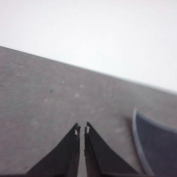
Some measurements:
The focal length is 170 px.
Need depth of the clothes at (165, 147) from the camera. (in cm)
40.1 cm
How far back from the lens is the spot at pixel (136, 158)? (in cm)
33.5 cm
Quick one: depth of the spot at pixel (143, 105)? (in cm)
57.9 cm
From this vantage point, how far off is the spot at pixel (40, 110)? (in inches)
14.9 in
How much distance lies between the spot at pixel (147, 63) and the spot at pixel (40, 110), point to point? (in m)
0.539 m
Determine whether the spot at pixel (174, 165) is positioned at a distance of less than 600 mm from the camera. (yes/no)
yes
